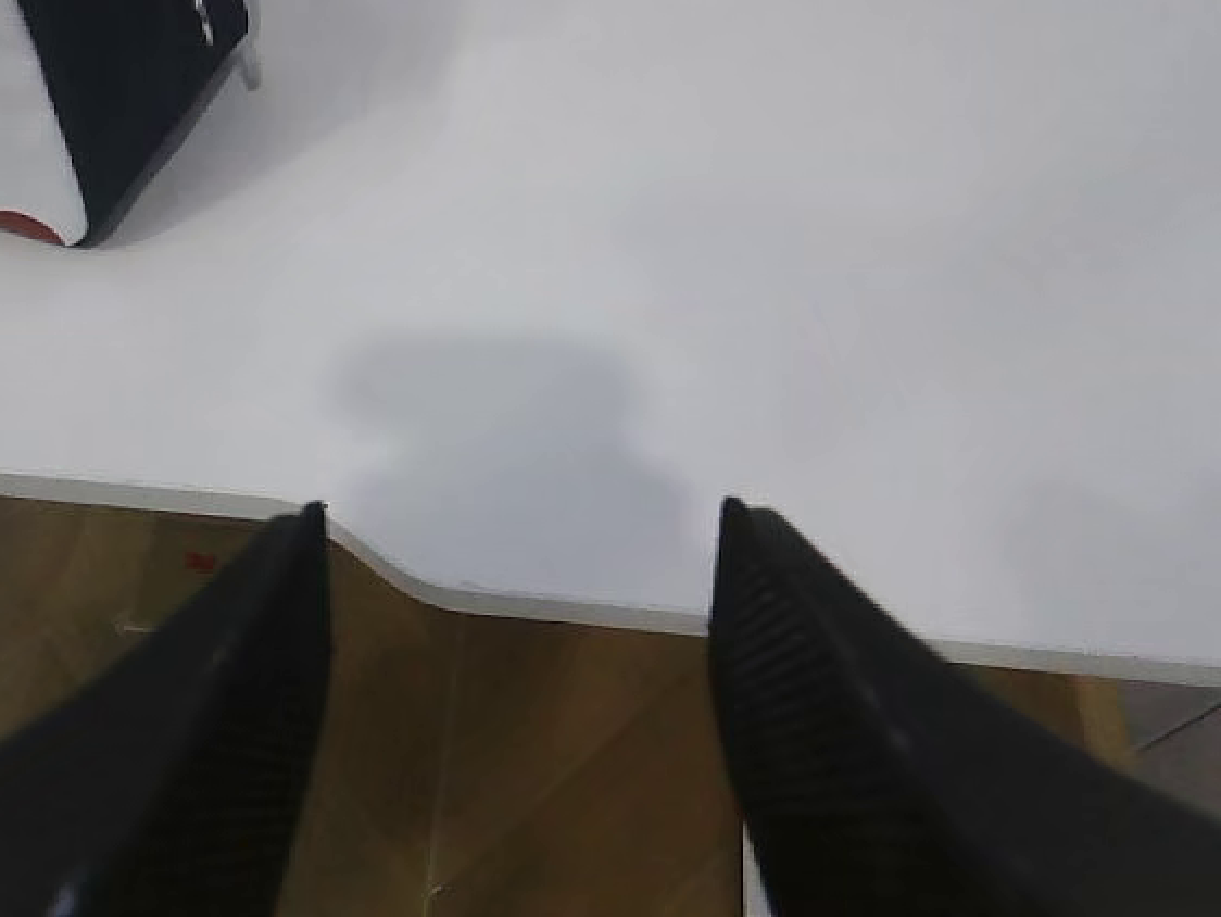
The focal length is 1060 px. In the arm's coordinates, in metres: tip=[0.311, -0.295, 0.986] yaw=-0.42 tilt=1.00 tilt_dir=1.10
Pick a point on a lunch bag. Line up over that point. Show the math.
Lunch bag: at (70, 27)
Spot straight below the gripper: (455, 848)
Error right in the image ≈ -0.129 m
Error up in the image ≈ 0.230 m
Image right, in the arm's axes = (cos(yaw), sin(yaw)) = (cos(-0.42), sin(-0.42)) = (0.913, -0.408)
Image up, in the arm's axes = (-sin(yaw), cos(yaw)) = (0.408, 0.913)
Move = error right * image right + error up * image up = -0.129 * (0.913, -0.408) + 0.230 * (0.408, 0.913) = (-0.024, 0.263) m
New position = tip + move = (0.311, -0.295) + (-0.024, 0.263) = (0.287, -0.032) m
Length of the move = sqrt((-0.024)^2 + 0.263^2) = 0.264 m
Already lined up (within 0.02 m)? 0.264 >= 0.02, so no
